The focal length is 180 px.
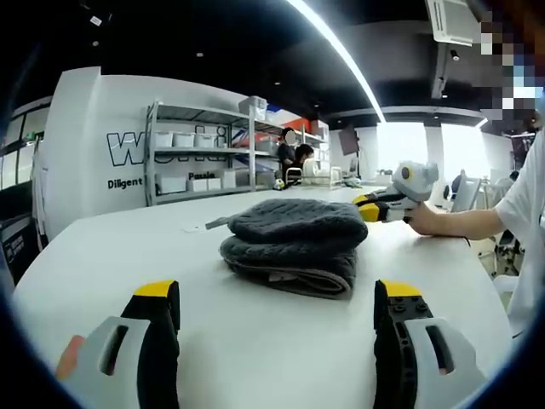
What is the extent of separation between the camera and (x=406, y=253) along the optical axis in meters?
0.246

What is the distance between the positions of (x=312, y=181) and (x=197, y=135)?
1.731 m

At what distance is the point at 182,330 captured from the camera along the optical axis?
0.115 m

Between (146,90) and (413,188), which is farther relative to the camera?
(146,90)

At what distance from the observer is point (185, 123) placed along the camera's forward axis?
2356 mm

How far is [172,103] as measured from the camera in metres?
1.657

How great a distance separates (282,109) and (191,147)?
3080 millimetres

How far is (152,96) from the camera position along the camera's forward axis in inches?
72.96

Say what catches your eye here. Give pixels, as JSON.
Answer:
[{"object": "towel", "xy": [293, 244]}, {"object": "white bench", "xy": [111, 248]}]

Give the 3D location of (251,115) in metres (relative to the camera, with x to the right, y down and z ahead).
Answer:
(-0.380, -1.399, 2.586)

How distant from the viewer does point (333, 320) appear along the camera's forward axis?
134 millimetres

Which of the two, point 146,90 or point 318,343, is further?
point 146,90

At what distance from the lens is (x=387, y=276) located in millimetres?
192

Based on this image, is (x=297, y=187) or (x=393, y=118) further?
(x=393, y=118)

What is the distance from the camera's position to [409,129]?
4139mm

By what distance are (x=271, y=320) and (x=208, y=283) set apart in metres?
0.099

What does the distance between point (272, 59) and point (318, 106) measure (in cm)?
254.2

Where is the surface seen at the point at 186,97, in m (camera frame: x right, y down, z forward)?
(-1.454, -1.744, 2.310)
